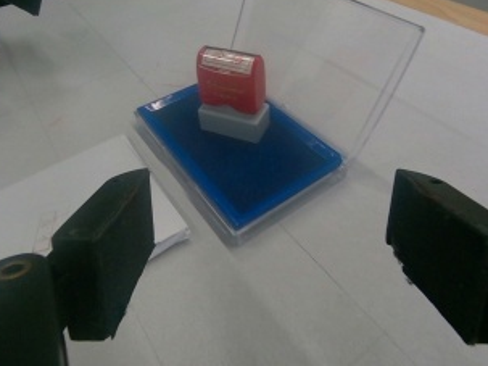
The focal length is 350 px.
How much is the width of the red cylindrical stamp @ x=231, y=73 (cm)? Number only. 4.2
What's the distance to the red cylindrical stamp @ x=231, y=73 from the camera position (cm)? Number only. 20.3
